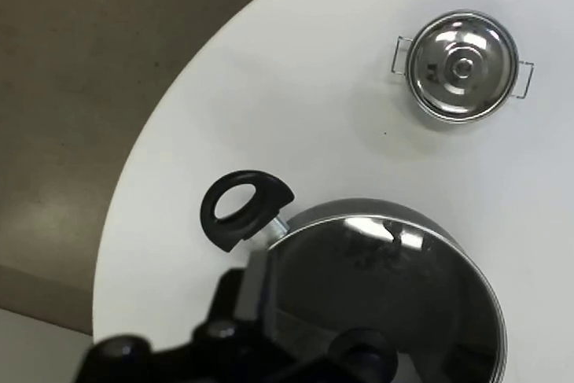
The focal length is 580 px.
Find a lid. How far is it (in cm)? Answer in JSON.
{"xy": [461, 71], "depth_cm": 52.4}
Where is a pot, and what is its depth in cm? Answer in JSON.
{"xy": [384, 301], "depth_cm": 51.3}
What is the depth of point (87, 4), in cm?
136.6
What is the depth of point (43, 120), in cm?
144.3
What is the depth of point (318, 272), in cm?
51.1
